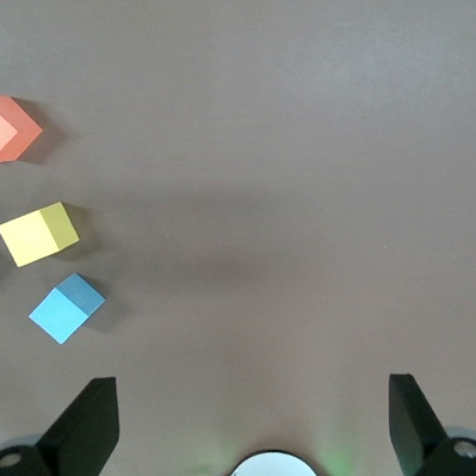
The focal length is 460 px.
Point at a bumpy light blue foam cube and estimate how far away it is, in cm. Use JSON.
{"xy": [73, 300], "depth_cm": 61.9}
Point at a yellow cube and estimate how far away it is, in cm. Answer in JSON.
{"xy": [38, 234], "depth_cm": 58.8}
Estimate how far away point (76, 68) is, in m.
0.61
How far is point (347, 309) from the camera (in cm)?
67.0
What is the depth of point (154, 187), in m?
0.64
